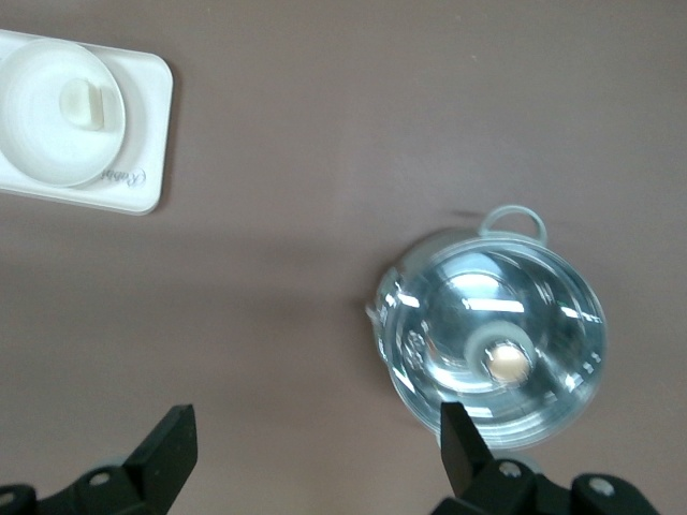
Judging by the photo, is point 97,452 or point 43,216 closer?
point 43,216

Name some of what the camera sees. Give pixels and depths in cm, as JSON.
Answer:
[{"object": "steel pot", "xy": [494, 343], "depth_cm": 41.8}, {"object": "bun", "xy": [86, 105], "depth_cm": 56.4}, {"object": "plate", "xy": [43, 135], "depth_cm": 59.6}]

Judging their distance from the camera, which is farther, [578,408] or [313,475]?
[313,475]

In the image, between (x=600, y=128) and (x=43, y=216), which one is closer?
(x=600, y=128)

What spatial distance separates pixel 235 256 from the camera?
603mm

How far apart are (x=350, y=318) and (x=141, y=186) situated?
357 mm

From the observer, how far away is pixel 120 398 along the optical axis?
642 mm

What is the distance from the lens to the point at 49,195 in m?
0.606

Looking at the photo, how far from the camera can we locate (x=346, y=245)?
0.590 m

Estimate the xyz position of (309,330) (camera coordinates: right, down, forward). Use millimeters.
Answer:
(-53, 105, 609)

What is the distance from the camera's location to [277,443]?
24.98 inches

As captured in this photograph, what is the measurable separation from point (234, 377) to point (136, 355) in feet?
0.508

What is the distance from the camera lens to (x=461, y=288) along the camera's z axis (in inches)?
21.88

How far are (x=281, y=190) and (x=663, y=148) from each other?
51.6 centimetres

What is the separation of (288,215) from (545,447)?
508 millimetres

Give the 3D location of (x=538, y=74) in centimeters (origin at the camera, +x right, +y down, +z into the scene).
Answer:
(25.4, -24.5, 54.5)

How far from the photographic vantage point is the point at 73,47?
0.573 m

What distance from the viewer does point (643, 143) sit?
546 mm
